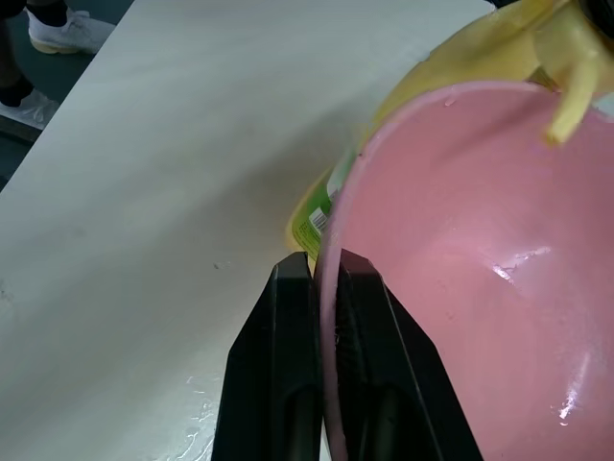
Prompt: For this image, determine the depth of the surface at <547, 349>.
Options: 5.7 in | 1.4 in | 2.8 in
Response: 5.7 in

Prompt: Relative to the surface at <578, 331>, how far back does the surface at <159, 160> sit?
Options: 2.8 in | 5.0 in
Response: 5.0 in

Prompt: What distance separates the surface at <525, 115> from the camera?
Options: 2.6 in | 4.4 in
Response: 4.4 in

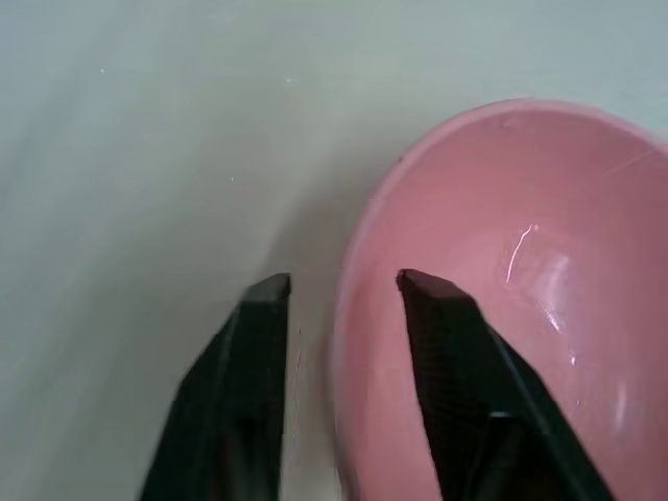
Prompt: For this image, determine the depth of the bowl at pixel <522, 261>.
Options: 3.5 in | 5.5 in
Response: 5.5 in

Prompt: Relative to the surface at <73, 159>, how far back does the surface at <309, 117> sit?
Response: 0.9 in

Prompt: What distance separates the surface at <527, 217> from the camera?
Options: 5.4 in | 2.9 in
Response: 5.4 in

